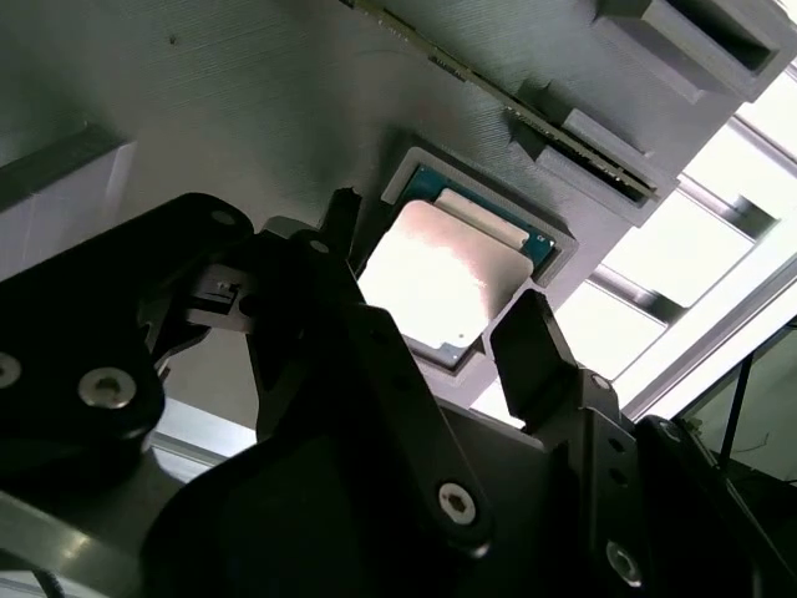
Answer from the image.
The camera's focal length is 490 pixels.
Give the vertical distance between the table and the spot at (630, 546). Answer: about 10.5 cm
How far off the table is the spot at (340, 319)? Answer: about 6.9 cm
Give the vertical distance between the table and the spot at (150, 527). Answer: about 10.8 cm
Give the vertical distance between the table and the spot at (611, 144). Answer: about 2.7 cm
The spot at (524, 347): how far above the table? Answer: about 3.5 cm
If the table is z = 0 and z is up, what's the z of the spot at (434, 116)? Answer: about 0.0 cm
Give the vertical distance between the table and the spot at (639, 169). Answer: about 2.8 cm
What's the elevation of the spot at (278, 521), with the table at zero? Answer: about 10.7 cm
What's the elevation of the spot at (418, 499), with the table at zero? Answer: about 10.5 cm
